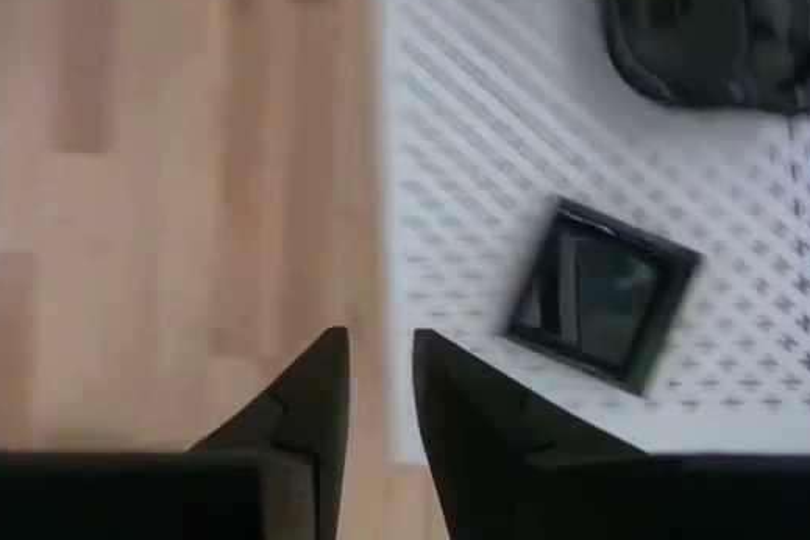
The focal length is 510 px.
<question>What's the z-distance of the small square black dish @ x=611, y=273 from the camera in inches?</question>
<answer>8 in</answer>
